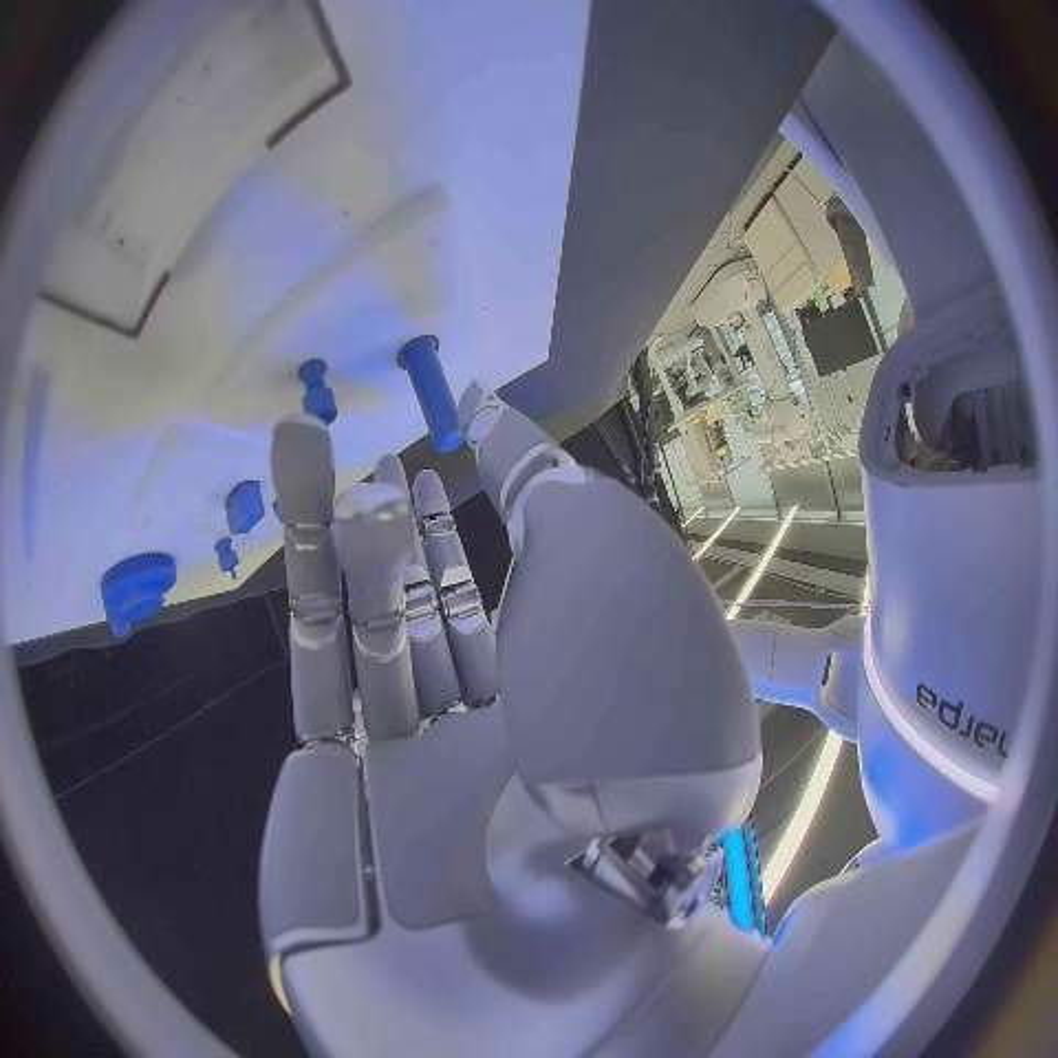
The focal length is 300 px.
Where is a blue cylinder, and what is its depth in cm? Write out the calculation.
Pixel: (419, 358)
Endpoints: (414, 338), (445, 450)
Size in pixels = √((445 − 414)² + (450 − 338)²) = 116 px
Actual size ≈ 4.8 cm
Depth = focal length × actual size / size in pixels = 300 × 4.8 / 116 = 12.4 cm
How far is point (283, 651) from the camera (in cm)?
73.9
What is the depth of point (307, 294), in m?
0.072
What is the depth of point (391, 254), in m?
0.082
